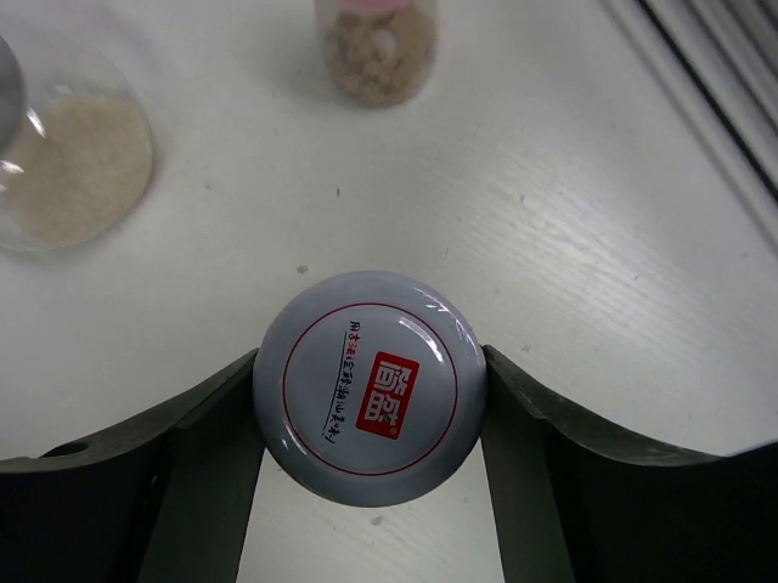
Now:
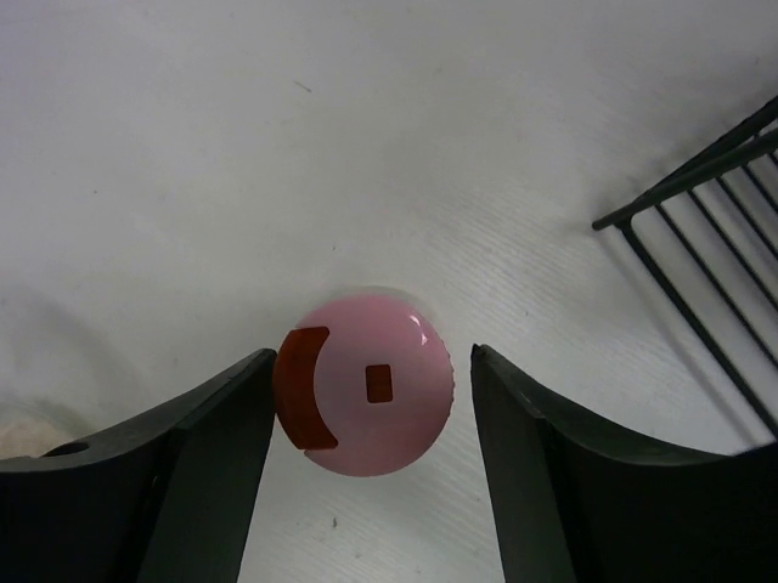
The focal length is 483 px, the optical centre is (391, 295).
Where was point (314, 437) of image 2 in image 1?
moved
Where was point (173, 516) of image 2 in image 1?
on the gripper
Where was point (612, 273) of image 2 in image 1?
out of view
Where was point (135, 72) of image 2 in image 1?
out of view
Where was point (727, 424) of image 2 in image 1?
[678, 122]
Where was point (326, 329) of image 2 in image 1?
moved
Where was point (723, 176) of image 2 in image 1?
out of view
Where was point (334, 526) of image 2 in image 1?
[336, 194]
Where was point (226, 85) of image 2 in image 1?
out of view
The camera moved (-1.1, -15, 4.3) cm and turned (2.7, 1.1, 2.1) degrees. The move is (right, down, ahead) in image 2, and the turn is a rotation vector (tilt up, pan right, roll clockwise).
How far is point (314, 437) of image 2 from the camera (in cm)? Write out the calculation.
Same point in image 1: it moved, so can't triangulate
Estimated depth: about 12.0 cm
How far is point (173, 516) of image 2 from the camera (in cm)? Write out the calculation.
Same point in image 1: it moves with the camera, so can't triangulate
Estimated depth: about 8.0 cm
